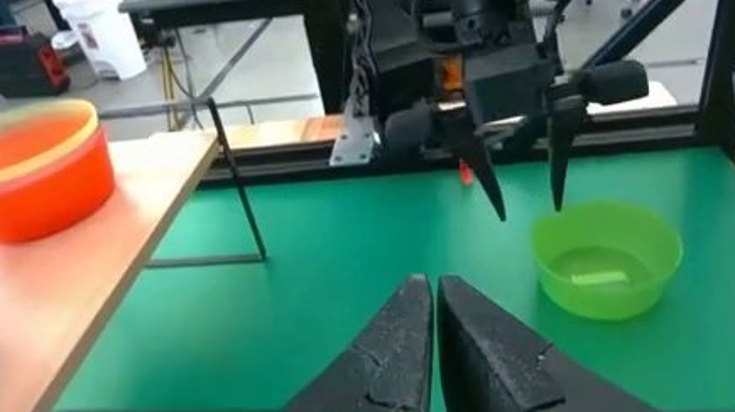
> Report the depth value at the spot at (x=217, y=129). I need it in millimetres.
About 489 mm from the camera.
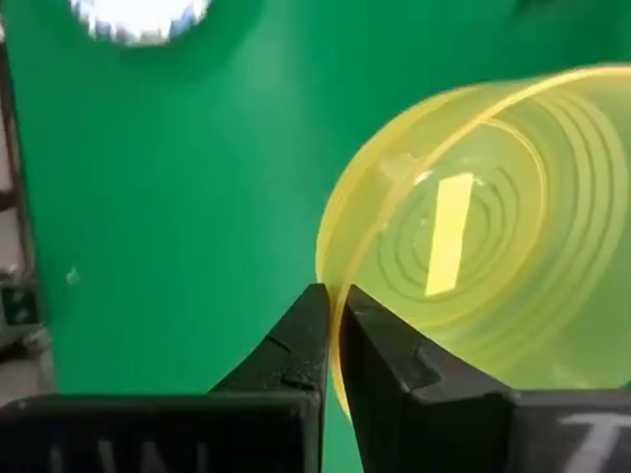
> Report the depth value at the spot at (x=391, y=350). I need it in millimetres.
About 73 mm from the camera.
